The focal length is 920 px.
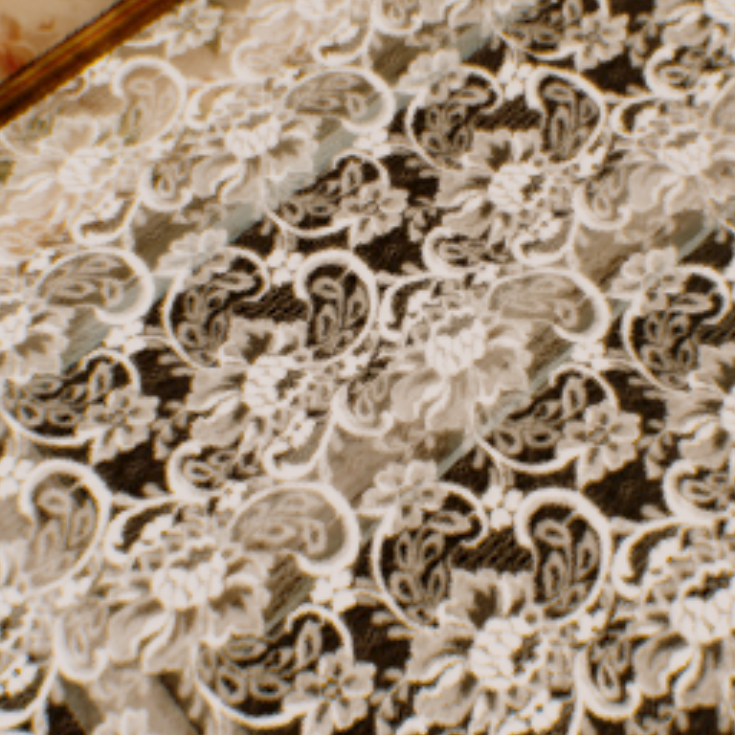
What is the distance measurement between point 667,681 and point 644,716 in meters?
2.57

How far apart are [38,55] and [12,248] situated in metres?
0.35

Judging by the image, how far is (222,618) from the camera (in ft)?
4.26

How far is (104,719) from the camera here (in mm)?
1280

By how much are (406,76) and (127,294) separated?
0.59 metres

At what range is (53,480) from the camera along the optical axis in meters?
1.39

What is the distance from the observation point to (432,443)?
1344 mm

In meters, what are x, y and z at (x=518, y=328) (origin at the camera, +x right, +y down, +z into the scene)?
(0.23, -0.06, 1.35)

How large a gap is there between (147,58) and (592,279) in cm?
80

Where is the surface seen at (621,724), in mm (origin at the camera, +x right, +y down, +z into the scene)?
(10320, 14210, 37191)

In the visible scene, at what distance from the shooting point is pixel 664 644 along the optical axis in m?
45.7

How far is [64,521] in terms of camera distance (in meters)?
1.37

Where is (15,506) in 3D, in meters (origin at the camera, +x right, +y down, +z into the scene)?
(-0.49, 0.19, 1.35)

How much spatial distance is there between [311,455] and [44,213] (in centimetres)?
55

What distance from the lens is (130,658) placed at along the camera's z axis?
1268mm

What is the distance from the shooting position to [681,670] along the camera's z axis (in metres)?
36.2

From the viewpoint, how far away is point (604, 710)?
144 feet

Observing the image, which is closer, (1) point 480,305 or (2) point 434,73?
(1) point 480,305

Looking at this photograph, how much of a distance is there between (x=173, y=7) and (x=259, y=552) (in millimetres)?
841
